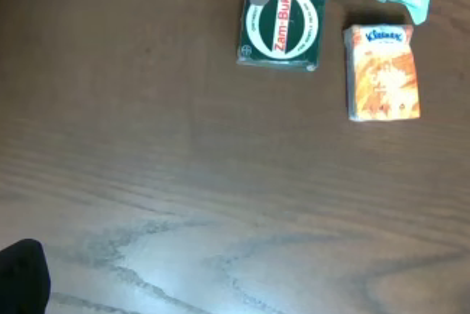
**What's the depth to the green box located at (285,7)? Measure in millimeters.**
I'd say 362 millimeters.

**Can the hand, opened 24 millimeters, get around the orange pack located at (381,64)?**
nope

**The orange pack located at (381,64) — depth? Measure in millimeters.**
Approximately 356 millimeters.

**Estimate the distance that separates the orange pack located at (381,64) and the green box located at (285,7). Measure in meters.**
About 0.08 meters.

